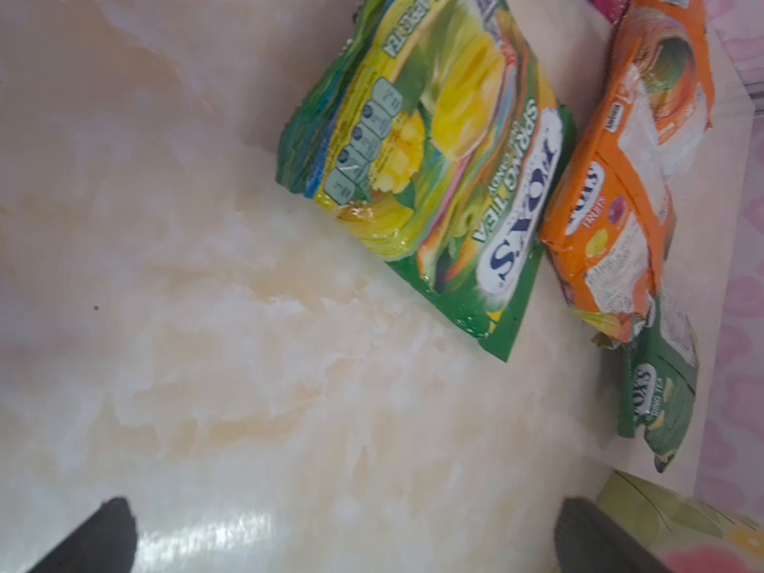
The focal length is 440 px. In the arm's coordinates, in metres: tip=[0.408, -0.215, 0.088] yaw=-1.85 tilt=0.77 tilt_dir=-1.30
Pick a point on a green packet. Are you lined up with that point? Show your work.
Green packet: at (661, 361)
Spot straight below the gripper: (211, 412)
Error right in the image ≈ 0.325 m
Error up in the image ≈ -0.034 m (as if seen from straight overhead; perspective puts the point's pixel above the landing spot)
Image right, in the arm's axes = (cos(yaw), sin(yaw)) = (cos(-1.85), sin(-1.85)) = (-0.276, -0.961)
Image up, in the arm's axes = (-sin(yaw), cos(yaw)) = (0.961, -0.276)
Move = error right × image right + error up × image up = 0.325 × (-0.276, -0.961) + (-0.034) × (0.961, -0.276) = (-0.122, -0.303) m
Target = tip + move = (0.408, -0.215) + (-0.122, -0.303) = (0.286, -0.518) m
Length of the move = √((-0.122)² + (-0.303)²) = 0.327 m
Lined up (within 0.02 m)? 0.327 ≥ 0.02, so no
